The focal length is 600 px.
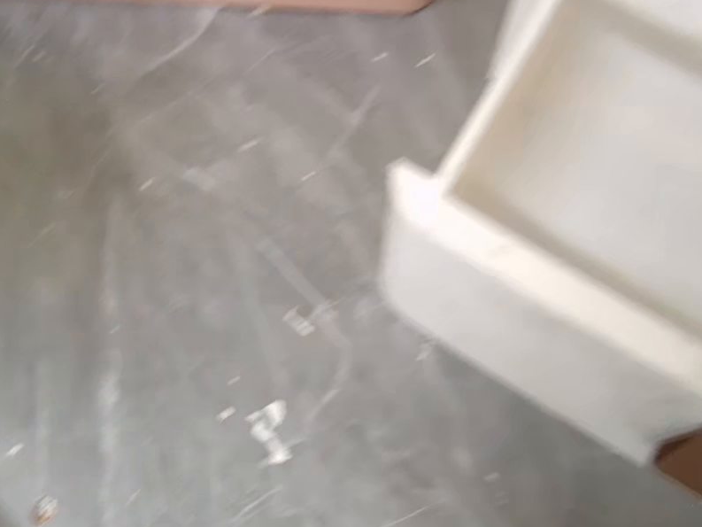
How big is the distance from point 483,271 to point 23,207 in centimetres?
21.2

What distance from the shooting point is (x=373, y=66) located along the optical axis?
319 millimetres

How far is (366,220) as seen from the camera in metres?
0.285

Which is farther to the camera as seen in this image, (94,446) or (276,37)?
(276,37)

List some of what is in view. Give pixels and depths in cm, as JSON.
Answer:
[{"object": "open drawer", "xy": [552, 340], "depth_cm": 20.8}]

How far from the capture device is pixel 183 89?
306 millimetres

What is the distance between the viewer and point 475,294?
0.214 meters

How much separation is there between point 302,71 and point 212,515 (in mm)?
205

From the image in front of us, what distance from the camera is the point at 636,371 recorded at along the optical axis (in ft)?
0.635

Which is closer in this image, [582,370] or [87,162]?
[582,370]

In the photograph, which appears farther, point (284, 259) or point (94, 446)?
point (284, 259)

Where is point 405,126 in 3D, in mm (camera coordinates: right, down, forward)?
(25, -60, 306)

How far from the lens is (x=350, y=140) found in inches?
11.87

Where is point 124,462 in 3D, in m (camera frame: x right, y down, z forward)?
(-0.094, 0.077, 0.232)

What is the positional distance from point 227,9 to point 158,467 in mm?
220

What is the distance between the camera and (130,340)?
25.3 centimetres

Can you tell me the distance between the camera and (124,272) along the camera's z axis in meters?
0.266

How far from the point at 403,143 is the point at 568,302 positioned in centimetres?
13.4
